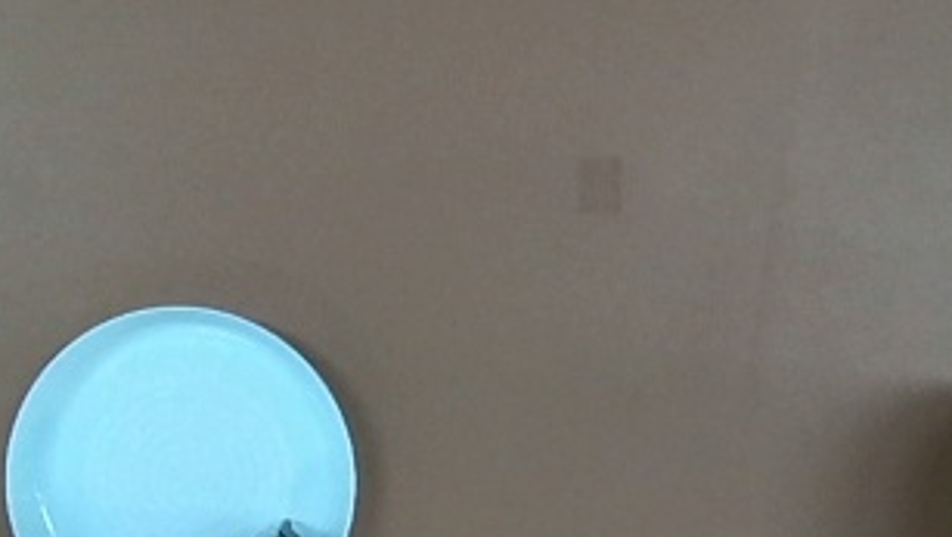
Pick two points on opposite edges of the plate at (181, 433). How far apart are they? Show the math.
True span ≈ 18.4 cm
Edges: (7, 482), (355, 482)
Span in pixels = 355 - 7 = 348 px
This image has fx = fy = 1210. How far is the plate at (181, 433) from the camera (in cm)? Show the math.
Depth = focal length * true span / span in pixels = 1210 * 18.4 / 348 = 64.0 cm
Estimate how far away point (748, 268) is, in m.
0.640
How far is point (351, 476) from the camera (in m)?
0.629
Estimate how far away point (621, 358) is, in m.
0.643
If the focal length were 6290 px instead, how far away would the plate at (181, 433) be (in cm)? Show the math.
Depth = focal length * true span / span in pixels = 6290 * 18.4 / 348 = 332.6 cm
